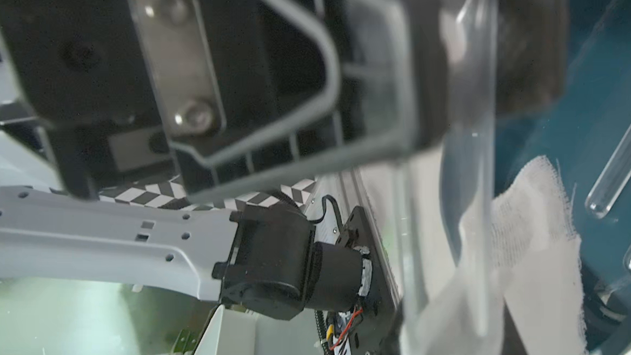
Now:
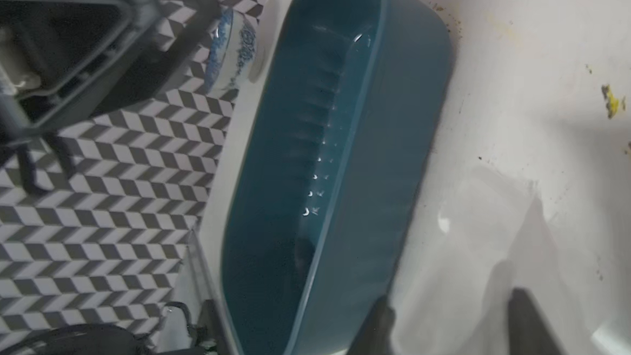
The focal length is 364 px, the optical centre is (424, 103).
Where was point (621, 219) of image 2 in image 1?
out of view
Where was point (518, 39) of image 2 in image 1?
out of view
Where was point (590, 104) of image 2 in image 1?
out of view
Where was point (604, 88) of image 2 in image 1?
out of view
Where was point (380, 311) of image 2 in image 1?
on the gripper
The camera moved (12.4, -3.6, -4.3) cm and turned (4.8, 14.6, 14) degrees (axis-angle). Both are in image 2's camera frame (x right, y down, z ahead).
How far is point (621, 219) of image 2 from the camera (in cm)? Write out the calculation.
In image 1: out of view, so can't triangulate
Depth ≈ 14.3 cm
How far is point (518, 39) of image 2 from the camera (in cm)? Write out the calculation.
In image 1: out of view, so can't triangulate
Depth ≈ 19.9 cm
